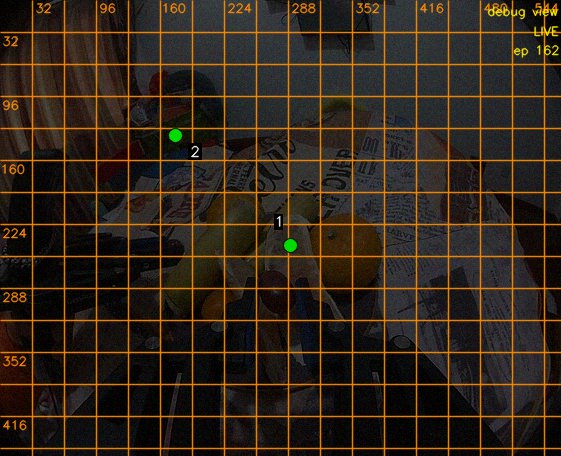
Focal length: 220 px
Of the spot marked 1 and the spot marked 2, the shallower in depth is the spot marked 1.
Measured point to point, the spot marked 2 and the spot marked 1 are 1480 mm apart.
